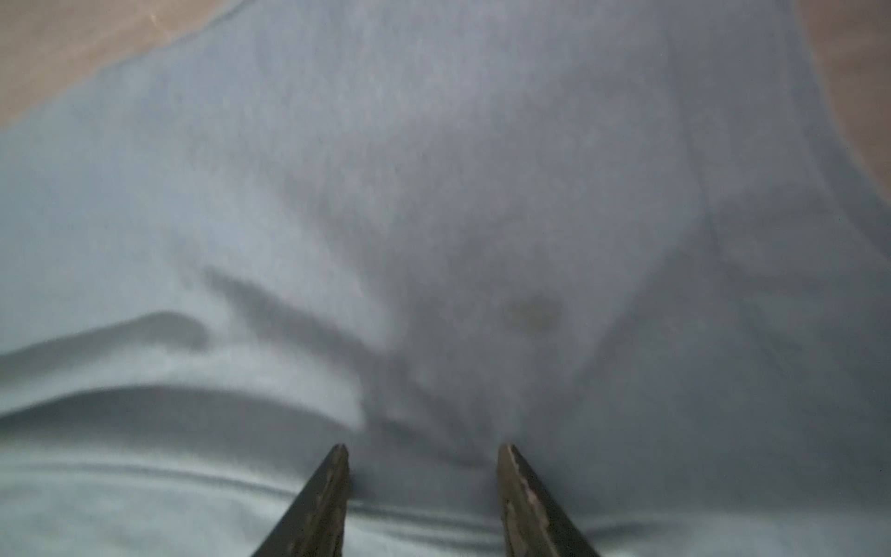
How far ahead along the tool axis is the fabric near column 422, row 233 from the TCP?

1.3 in

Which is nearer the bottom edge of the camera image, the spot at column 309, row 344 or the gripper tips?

The gripper tips

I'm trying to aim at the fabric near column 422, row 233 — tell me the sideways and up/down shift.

Left: 0.0 in, then up: 2.2 in

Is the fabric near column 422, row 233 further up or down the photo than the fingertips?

Up

